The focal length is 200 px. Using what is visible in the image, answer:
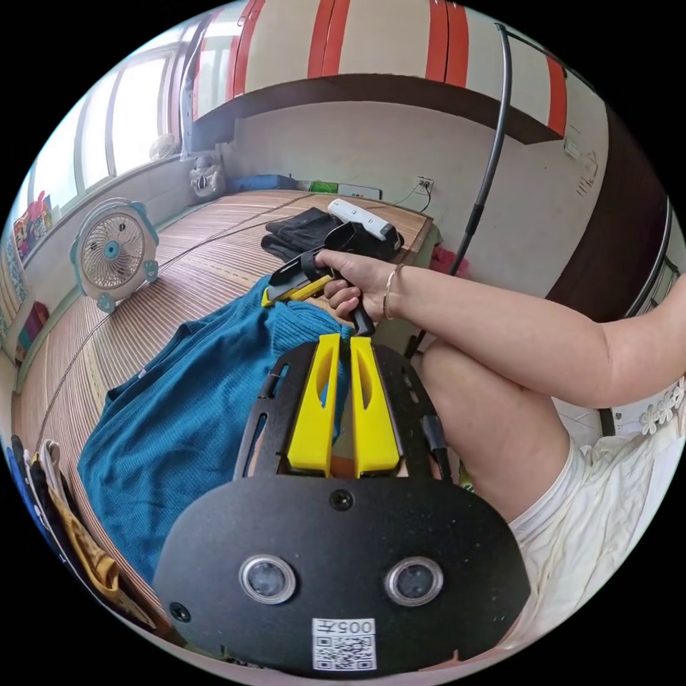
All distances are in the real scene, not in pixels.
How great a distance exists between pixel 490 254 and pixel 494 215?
0.880 feet

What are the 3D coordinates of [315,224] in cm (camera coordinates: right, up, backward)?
(-9.6, 39.5, -57.1)

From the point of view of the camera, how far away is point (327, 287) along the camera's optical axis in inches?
10.48

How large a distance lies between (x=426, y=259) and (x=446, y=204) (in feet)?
2.227

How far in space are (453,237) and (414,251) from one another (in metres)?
0.780

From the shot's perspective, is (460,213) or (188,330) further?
(460,213)

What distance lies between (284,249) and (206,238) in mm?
436

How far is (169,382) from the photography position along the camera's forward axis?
24.8 cm

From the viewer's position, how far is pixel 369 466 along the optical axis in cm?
6.2

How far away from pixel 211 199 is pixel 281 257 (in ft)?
4.261

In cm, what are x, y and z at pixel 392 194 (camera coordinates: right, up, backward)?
(30.5, 99.0, -105.8)

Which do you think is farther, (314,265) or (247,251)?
(247,251)

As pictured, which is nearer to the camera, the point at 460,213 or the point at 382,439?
the point at 382,439

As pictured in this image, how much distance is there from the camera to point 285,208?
81.8 cm

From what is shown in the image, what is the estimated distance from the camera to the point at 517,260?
0.982 m

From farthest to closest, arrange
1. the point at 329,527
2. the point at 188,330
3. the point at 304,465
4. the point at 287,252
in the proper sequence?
the point at 287,252 > the point at 188,330 > the point at 304,465 > the point at 329,527

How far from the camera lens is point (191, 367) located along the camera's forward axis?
26.6 centimetres

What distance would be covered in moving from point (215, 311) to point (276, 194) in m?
1.121

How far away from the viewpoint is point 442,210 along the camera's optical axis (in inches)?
39.56

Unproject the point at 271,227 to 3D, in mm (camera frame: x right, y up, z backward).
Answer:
(-217, 354, -511)

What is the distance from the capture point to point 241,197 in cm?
101.8

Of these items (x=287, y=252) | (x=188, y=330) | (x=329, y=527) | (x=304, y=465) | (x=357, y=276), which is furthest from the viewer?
(x=287, y=252)

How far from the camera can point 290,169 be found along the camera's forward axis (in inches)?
44.60
